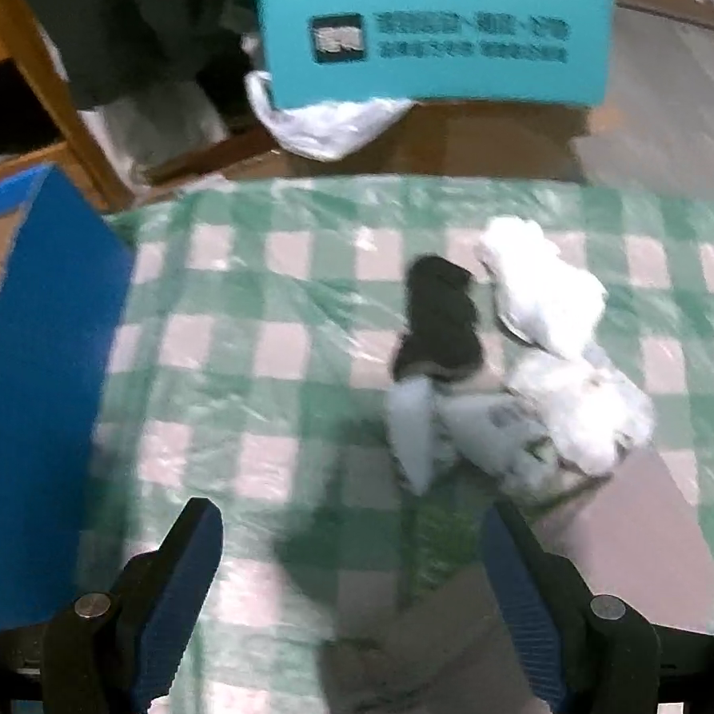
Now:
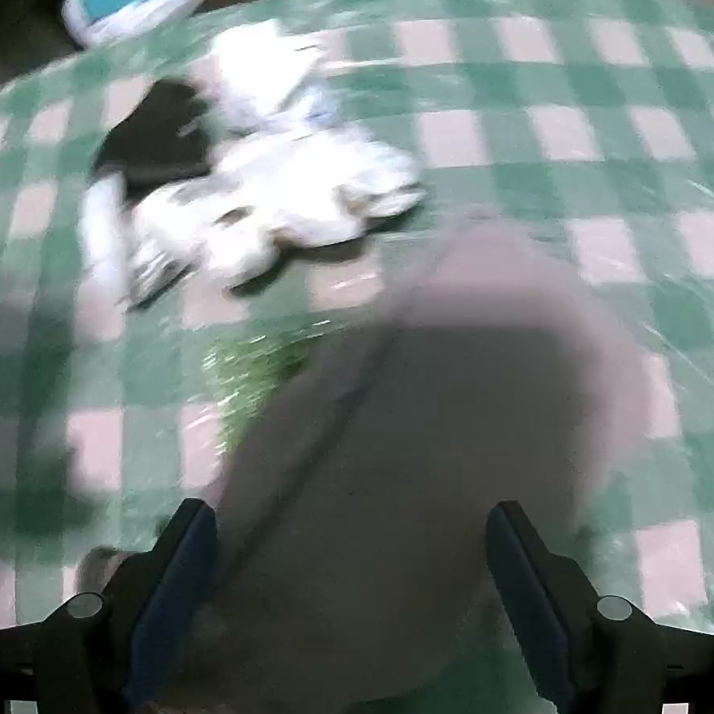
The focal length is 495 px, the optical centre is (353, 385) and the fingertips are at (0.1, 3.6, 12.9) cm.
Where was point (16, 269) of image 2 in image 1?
[270, 413]
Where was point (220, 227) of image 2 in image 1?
[526, 451]
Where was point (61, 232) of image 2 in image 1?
[322, 387]
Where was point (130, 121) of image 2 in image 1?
[424, 308]
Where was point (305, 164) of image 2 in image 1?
[594, 406]
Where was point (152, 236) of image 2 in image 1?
[451, 438]
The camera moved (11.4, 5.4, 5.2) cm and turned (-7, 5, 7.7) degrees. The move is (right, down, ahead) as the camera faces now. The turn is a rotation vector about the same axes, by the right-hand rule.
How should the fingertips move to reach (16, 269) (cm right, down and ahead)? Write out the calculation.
In image 1: (270, 413)
Lens distortion: too large to triangulate
Depth ≈ 21.9 cm
Right of the camera ≈ -18.4 cm
Down from the camera ≈ -6.3 cm
Offset = (right, down, depth) - fingertips = (-18.4, -6.3, 21.9) - (0.1, 3.6, 12.9) = (-18.5, -9.9, 9.0) cm
Between the fingers? no
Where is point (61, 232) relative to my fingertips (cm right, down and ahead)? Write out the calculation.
In image 1: (322, 387)
Lens distortion: too large to triangulate
Depth ≈ 22.5 cm
Right of the camera ≈ -15.8 cm
Down from the camera ≈ -8.3 cm
Offset = (right, down, depth) - fingertips = (-15.8, -8.3, 22.5) - (0.1, 3.6, 12.9) = (-15.9, -11.9, 9.6) cm
Between the fingers? no
